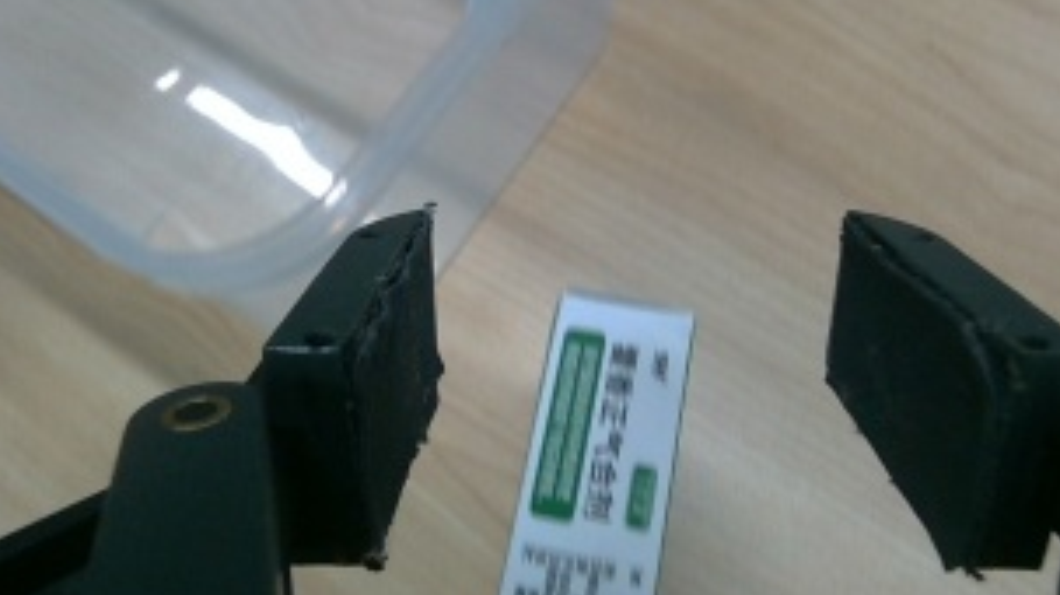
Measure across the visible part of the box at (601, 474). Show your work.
Physical size: about 2.7 cm
Opposite edges: (525, 462), (669, 486)
Size in the image = sqrt((669 - 525)^2 + (486 - 462)^2) = 146 px
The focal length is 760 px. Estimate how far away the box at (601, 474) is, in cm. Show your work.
Depth = focal length * physical size / size in the image = 760 * 2.7 / 146 = 14.1 cm
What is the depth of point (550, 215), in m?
0.263
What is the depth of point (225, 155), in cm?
26.8
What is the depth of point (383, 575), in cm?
21.7
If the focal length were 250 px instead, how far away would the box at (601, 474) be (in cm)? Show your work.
Depth = focal length * physical size / size in the image = 250 * 2.7 / 146 = 4.6 cm
